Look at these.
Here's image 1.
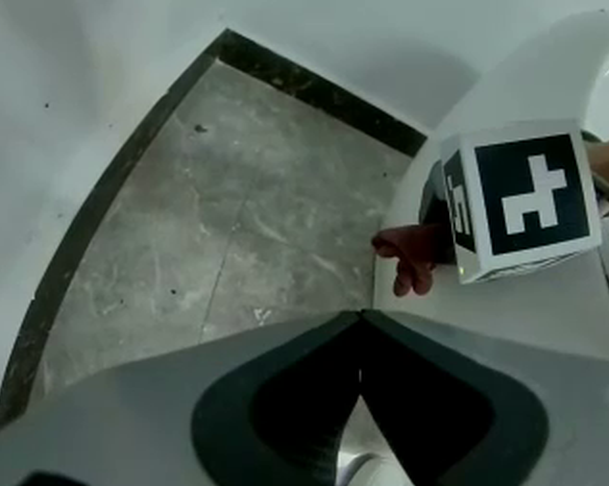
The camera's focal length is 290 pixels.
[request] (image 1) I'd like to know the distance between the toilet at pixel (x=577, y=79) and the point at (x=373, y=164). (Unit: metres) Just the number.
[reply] 0.546
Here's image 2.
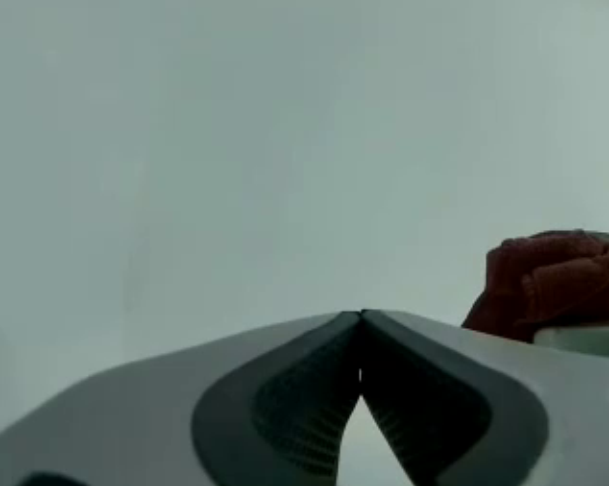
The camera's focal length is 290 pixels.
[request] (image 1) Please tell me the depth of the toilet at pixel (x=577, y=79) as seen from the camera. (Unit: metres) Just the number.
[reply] 0.193
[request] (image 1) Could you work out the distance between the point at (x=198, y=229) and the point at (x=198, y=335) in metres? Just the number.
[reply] 0.165
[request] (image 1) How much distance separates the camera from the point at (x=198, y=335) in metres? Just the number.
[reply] 0.436
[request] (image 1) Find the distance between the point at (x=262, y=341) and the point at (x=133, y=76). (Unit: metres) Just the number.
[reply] 0.428
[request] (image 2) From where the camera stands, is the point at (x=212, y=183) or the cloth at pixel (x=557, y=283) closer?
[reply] cloth at pixel (x=557, y=283)
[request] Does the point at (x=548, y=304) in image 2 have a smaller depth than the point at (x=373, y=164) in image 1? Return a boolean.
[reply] True
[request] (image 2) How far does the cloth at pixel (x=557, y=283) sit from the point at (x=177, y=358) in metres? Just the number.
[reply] 0.138
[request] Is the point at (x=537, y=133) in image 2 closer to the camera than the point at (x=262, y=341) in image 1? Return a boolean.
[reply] False
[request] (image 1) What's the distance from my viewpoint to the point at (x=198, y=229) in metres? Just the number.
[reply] 0.488
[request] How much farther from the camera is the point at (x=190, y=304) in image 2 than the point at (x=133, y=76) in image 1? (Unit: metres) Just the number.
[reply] 0.258
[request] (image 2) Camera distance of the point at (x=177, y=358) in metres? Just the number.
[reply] 0.082
